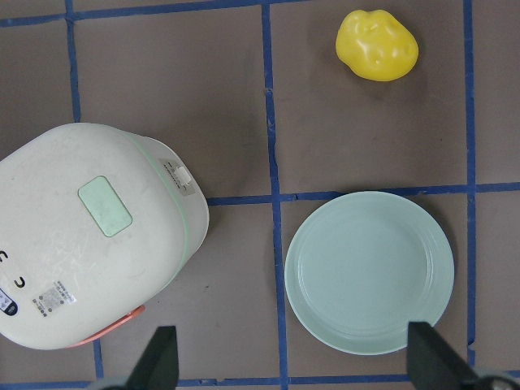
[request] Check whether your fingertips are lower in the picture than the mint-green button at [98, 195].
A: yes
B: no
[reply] A
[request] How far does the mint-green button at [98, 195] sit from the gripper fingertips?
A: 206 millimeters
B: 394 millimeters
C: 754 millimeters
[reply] A
